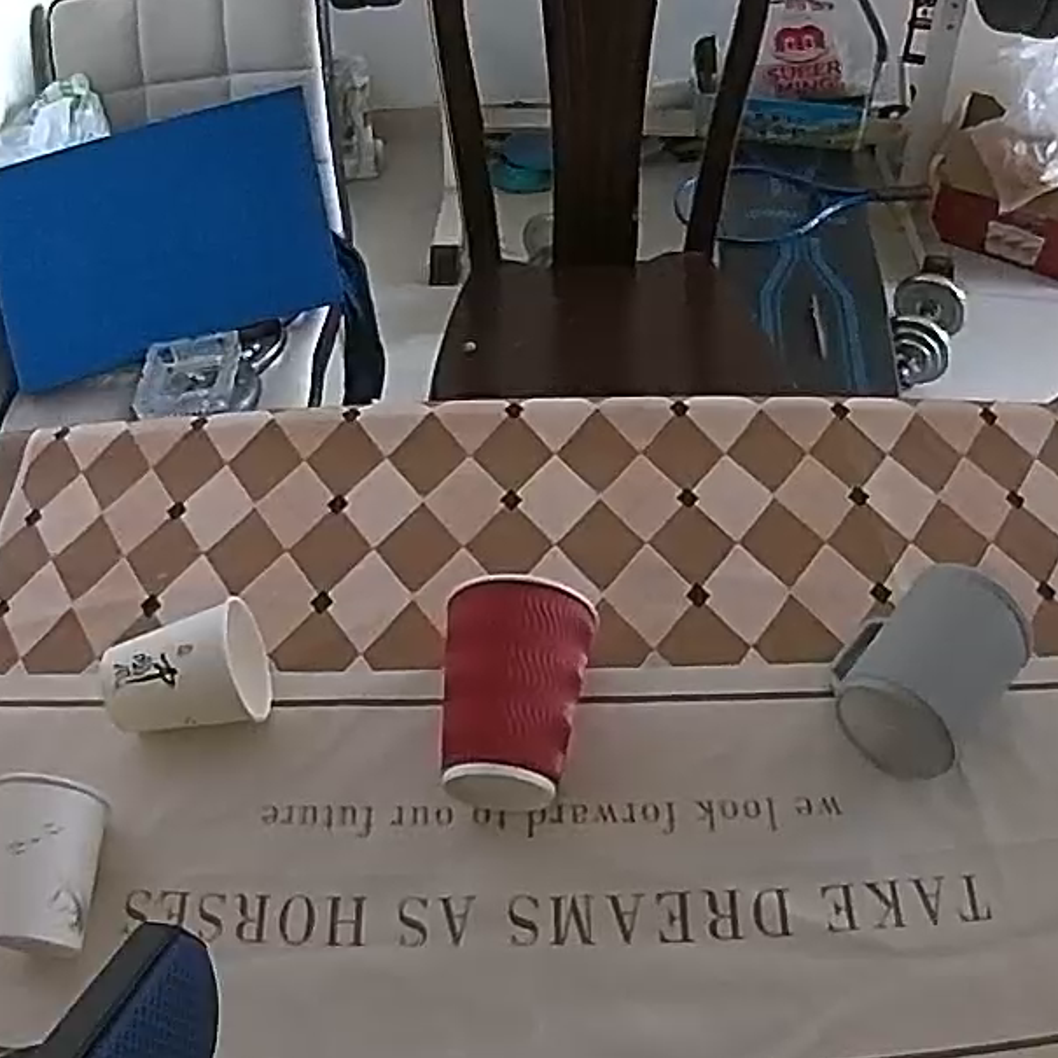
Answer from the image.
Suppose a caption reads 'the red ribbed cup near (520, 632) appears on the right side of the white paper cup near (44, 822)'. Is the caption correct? yes
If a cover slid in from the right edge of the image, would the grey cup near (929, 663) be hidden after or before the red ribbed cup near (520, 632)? before
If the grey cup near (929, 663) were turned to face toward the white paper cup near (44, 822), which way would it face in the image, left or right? left
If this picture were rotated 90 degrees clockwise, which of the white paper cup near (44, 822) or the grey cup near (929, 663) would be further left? the white paper cup
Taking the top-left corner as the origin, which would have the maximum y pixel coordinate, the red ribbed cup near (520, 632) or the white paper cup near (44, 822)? the white paper cup
